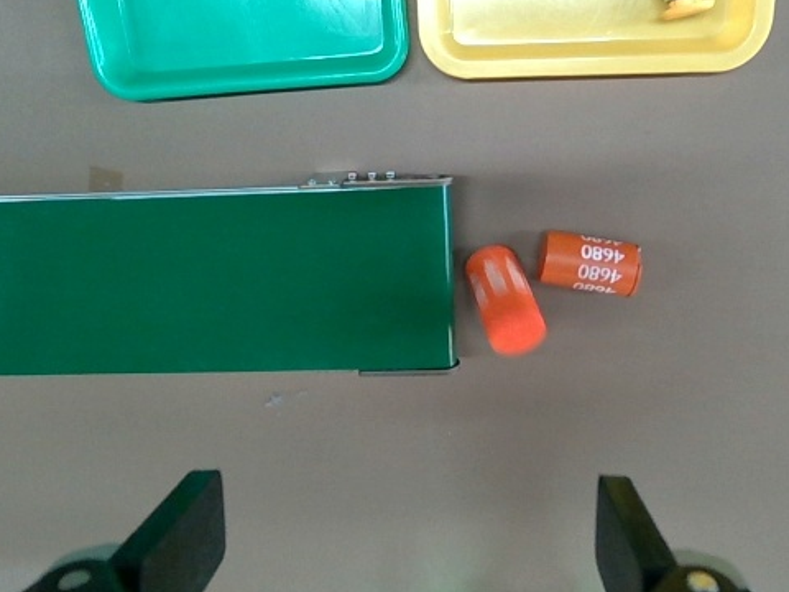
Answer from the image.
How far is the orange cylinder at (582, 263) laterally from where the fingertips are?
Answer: right 4.6 inches
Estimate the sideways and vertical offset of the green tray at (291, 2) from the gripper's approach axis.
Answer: left 4.6 inches and up 8.8 inches
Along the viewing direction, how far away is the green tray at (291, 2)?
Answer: 19.8 inches
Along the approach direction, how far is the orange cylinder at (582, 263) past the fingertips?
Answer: 14.1 inches
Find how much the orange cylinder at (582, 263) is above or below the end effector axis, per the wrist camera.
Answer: up 0.6 inches
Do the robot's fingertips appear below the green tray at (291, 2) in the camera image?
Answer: yes
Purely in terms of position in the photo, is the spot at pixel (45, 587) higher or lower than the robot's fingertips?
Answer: lower
